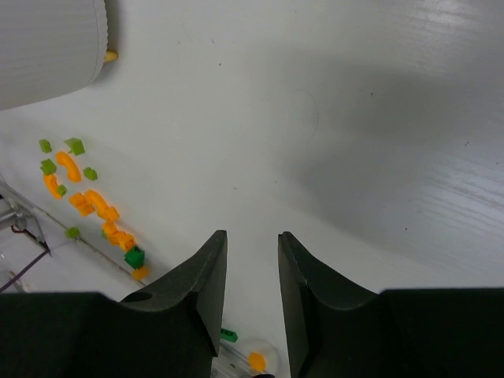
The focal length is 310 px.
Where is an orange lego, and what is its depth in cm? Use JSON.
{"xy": [64, 159], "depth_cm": 38.8}
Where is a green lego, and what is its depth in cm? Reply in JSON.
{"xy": [135, 256], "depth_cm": 39.3}
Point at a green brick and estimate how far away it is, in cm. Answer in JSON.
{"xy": [48, 167], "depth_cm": 42.4}
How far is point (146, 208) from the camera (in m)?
0.345
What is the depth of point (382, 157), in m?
0.176
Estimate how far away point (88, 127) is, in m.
0.334
